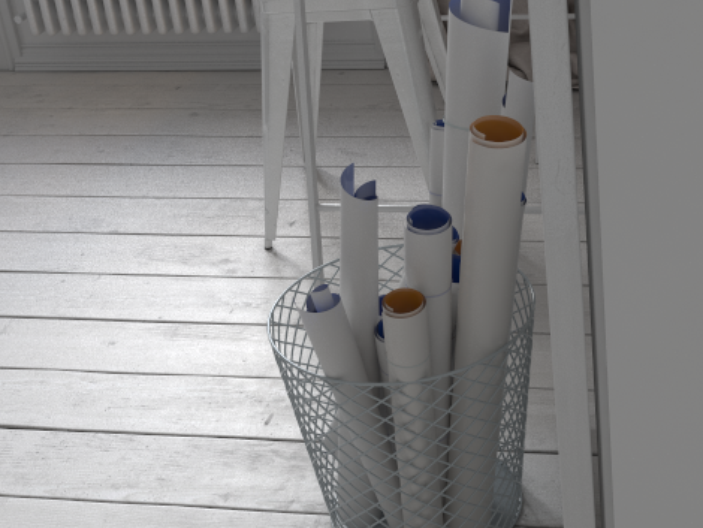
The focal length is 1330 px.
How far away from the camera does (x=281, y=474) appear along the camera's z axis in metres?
2.14

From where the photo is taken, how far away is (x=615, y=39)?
44.2 inches

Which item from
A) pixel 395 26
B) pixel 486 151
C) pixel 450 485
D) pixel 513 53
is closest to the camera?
pixel 486 151

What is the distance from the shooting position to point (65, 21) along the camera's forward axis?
3.76 meters

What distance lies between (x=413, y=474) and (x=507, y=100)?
0.52 metres

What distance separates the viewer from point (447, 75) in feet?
5.83

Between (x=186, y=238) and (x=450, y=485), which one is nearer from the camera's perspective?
(x=450, y=485)

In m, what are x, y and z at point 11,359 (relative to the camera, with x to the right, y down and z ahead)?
(-0.62, 0.18, 2.56)

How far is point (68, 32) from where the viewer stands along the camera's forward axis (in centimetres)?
378

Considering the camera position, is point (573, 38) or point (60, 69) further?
point (60, 69)

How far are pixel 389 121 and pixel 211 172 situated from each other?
18.5 inches

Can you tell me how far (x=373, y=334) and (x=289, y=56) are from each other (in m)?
1.02

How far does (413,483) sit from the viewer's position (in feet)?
5.90

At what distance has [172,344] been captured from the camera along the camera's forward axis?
8.31ft

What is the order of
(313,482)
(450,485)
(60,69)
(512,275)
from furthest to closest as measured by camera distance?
(60,69) → (313,482) → (450,485) → (512,275)

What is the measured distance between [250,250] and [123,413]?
582 millimetres

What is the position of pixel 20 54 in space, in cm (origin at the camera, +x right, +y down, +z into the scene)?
(-96, -61, 399)

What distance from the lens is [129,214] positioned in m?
3.05

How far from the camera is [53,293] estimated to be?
9.09ft

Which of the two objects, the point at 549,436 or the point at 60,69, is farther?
the point at 60,69

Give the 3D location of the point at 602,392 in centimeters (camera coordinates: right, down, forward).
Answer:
(25, 13, 134)

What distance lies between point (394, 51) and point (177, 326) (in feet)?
2.21

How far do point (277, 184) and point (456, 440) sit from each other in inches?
43.5
